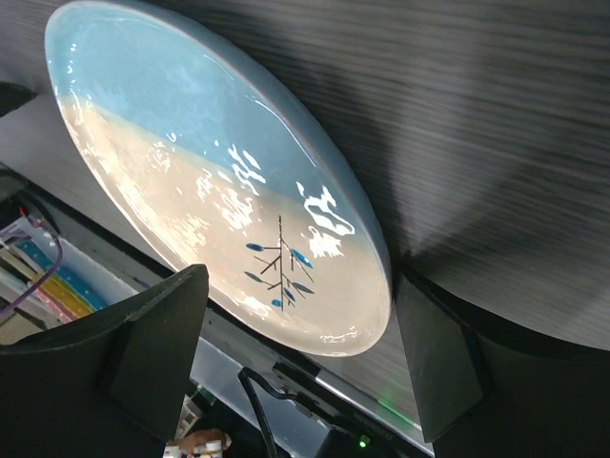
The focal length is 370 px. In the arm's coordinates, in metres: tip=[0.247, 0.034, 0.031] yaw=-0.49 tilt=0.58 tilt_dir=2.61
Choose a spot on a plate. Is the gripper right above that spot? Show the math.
Plate: pixel (225, 174)
Where the gripper would land: (321, 246)
Gap right in the picture ≈ -0.051 m
Gap up in the picture ≈ 0.016 m
Picture right, in the arm's axes = (cos(yaw), sin(yaw)) = (cos(-0.49), sin(-0.49)) = (0.882, -0.471)
Picture up, in the arm's axes = (-sin(yaw), cos(yaw)) = (0.471, 0.882)
Move = gap right * picture right + gap up * picture up = -0.051 * (0.882, -0.471) + 0.016 * (0.471, 0.882) = (-0.037, 0.038) m
New position = tip + move = (0.247, 0.034) + (-0.037, 0.038) = (0.210, 0.072) m
Distance to move = sqrt((-0.037)^2 + 0.038^2) = 0.053 m
Lined up (within 0.02 m)? 0.053 >= 0.02, so no
